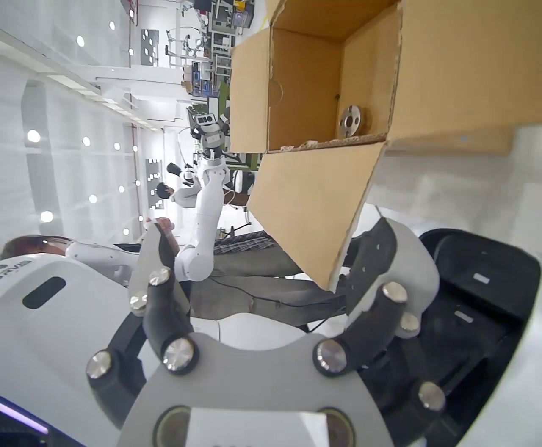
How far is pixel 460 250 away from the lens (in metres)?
0.51

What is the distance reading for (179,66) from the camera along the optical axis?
5598 mm

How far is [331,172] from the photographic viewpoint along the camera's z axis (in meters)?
0.18

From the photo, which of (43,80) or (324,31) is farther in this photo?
(43,80)

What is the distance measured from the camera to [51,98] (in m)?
3.88

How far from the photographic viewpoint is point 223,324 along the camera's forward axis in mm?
371

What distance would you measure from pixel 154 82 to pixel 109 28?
1.75m

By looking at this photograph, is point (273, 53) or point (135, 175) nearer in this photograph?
point (273, 53)

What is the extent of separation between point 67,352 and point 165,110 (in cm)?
767.0

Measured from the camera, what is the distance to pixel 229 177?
72.6 centimetres

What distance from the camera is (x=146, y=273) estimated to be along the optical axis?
90 millimetres

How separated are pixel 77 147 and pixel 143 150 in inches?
84.20

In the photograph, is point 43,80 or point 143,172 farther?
point 143,172

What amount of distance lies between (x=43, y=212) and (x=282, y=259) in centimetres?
534.8

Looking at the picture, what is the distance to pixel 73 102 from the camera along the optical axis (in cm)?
441.4

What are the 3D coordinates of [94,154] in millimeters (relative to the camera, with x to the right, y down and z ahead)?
(-4291, -1691, 5095)

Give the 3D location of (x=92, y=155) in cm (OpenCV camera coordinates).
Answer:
(-427.9, -165.9, 502.5)

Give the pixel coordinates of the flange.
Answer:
(349, 120)
